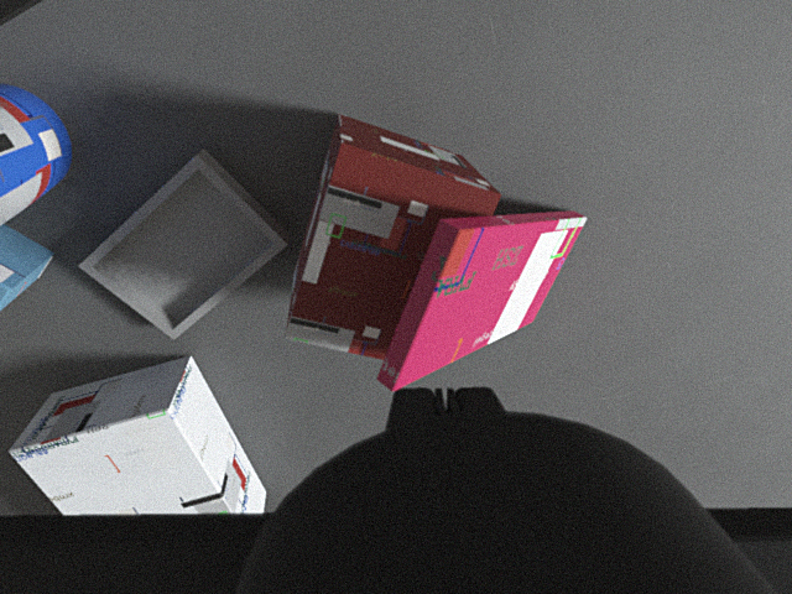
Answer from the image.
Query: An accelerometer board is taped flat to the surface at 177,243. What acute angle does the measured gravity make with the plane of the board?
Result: Around 90°
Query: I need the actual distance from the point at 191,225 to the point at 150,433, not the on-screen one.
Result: Around 3.7 inches
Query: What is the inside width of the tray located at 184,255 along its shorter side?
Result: Around 1.7 inches
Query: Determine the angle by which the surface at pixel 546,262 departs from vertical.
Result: Around 46°
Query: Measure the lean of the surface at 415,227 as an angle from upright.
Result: Around 90°
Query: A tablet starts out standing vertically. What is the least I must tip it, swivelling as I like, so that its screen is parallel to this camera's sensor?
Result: Around 61°
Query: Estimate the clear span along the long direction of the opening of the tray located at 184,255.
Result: Around 2.5 inches
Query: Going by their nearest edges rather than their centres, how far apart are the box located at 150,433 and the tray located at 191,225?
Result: Around 0.7 inches
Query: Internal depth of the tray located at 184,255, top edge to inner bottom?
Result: Around 0.3 inches
